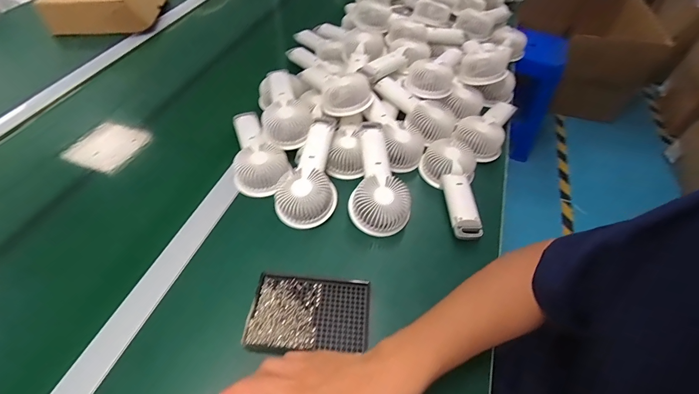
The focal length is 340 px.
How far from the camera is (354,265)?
49.6 cm

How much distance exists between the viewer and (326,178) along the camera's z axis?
503mm

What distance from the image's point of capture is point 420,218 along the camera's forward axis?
0.511m

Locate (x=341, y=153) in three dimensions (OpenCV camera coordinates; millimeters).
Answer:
(-14, -70, 548)

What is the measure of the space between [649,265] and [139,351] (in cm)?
56.6

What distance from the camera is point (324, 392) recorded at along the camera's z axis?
292 millimetres

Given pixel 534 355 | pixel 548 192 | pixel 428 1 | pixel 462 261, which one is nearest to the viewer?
pixel 534 355

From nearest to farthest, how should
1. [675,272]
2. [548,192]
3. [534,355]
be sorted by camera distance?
[675,272]
[534,355]
[548,192]

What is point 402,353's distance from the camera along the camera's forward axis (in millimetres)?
307

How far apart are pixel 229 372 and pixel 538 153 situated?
1.669m

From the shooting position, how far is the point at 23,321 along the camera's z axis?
82.6cm

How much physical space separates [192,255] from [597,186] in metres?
1.766

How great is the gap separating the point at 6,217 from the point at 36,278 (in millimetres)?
180

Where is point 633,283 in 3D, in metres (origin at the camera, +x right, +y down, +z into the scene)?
(0.222, 0.067, 0.265)

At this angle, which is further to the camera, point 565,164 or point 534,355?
point 565,164

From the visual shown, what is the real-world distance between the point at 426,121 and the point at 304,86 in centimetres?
24.2

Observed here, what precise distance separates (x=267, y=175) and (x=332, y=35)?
17.89 inches

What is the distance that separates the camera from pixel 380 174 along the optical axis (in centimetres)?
50.0

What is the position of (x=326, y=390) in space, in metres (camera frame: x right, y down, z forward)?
(-0.020, 0.167, 0.294)

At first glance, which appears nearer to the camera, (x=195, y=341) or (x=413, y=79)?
(x=195, y=341)

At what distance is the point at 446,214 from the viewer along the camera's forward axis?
51.4 cm

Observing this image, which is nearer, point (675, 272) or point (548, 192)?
point (675, 272)

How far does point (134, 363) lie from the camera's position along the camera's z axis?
44.7cm
